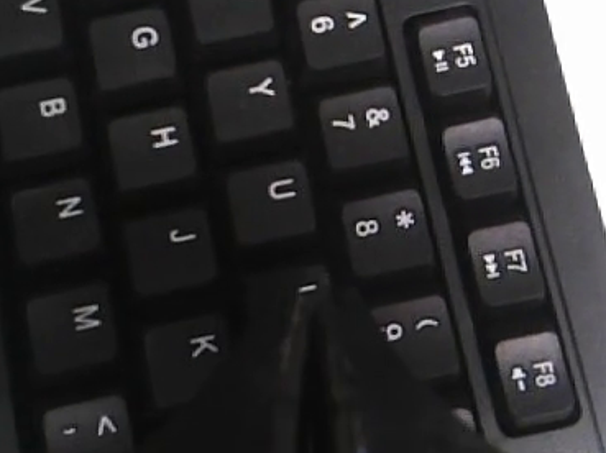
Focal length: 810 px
The lateral shift required before the jaws line up with the keyboard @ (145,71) is thirty millimetres left.
Measured along the approach axis, the fingertips are short of the keyboard by forty-seven millimetres.
